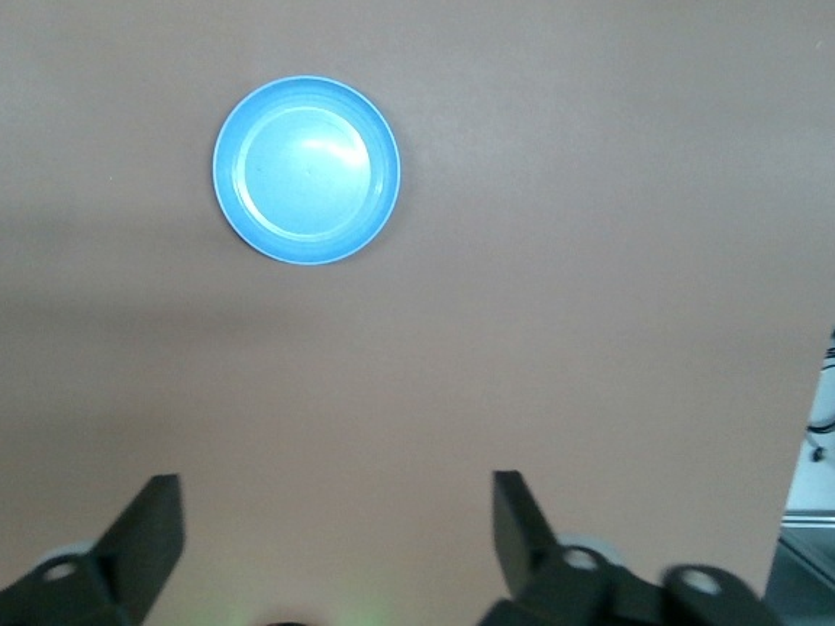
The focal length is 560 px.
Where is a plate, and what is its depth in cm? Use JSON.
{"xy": [305, 154], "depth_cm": 60.5}
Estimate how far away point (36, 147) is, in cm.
58.2
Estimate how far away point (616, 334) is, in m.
0.693
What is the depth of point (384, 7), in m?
0.591
